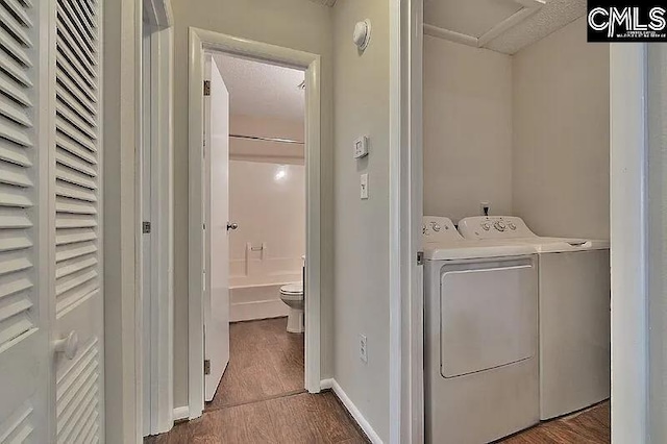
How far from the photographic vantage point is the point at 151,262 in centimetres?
162

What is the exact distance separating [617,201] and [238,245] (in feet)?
12.4

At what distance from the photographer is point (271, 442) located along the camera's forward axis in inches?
61.9

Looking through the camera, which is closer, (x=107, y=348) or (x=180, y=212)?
(x=107, y=348)

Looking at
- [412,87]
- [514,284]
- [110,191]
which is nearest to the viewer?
[110,191]

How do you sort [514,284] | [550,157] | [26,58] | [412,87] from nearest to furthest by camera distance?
[26,58]
[412,87]
[514,284]
[550,157]

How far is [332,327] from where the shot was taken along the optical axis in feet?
6.75

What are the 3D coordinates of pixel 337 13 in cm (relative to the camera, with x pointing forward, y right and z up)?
(200, 2, 127)

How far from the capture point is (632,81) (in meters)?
0.60

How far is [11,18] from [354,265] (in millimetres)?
1500

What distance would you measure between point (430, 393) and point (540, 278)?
0.81m

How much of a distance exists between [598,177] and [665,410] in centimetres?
200

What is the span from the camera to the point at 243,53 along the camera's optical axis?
1875mm

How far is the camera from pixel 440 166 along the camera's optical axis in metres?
2.37

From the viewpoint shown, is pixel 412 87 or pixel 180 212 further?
pixel 180 212

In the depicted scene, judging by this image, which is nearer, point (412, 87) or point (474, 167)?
point (412, 87)

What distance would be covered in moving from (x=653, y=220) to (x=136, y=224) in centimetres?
128

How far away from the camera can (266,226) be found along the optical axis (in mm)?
4160

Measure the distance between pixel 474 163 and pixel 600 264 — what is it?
103cm

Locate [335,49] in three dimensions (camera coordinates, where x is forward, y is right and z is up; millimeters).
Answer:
(2043, 10, 1068)

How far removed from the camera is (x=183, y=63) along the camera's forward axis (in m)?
1.76

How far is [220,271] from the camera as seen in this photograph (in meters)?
2.14

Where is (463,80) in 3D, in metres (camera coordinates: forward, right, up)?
(2.46, 0.97, 1.05)
